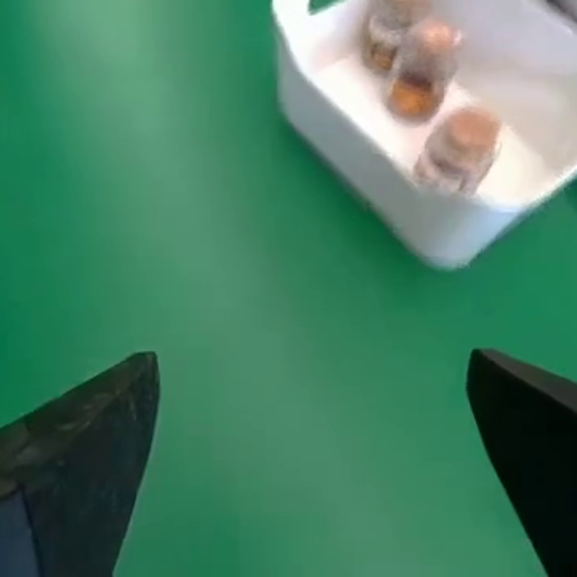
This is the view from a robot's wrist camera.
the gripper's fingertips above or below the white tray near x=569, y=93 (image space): below
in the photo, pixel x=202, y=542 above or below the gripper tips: below
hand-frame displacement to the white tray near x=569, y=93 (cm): right by 18, up by 6 and forward by 25
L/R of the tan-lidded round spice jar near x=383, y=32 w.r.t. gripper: right
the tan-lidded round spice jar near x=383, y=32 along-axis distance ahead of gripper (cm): 30
